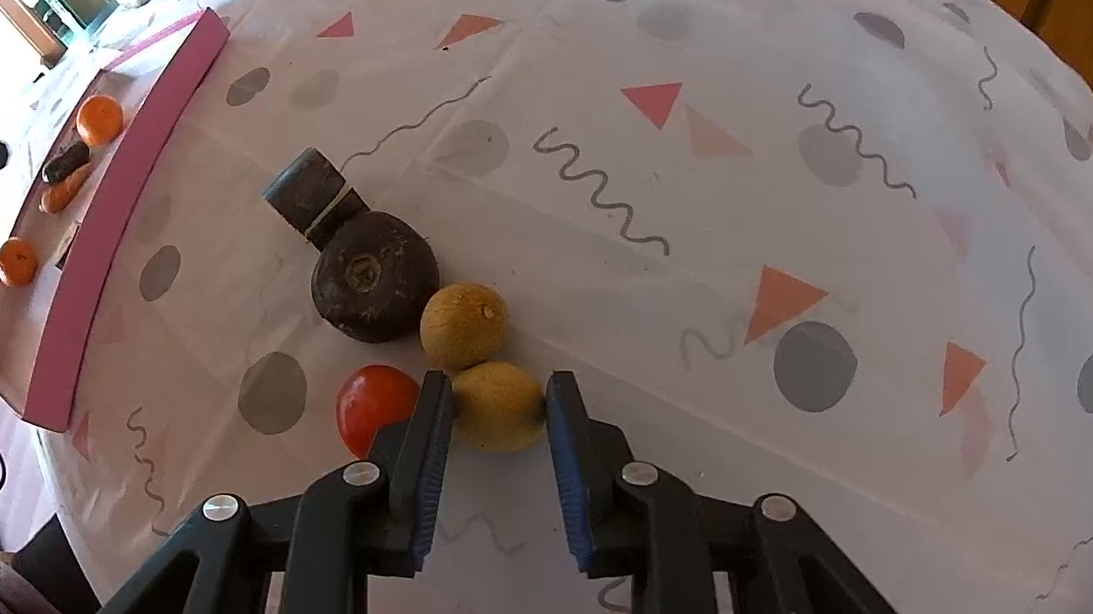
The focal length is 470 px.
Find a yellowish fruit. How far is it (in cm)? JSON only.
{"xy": [498, 410], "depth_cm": 11.8}
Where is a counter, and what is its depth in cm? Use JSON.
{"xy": [658, 187], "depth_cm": 16.0}
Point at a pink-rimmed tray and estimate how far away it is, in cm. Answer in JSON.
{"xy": [126, 194], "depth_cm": 21.0}
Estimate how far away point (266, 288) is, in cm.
17.3
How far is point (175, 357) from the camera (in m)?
0.168
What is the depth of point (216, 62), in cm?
26.4
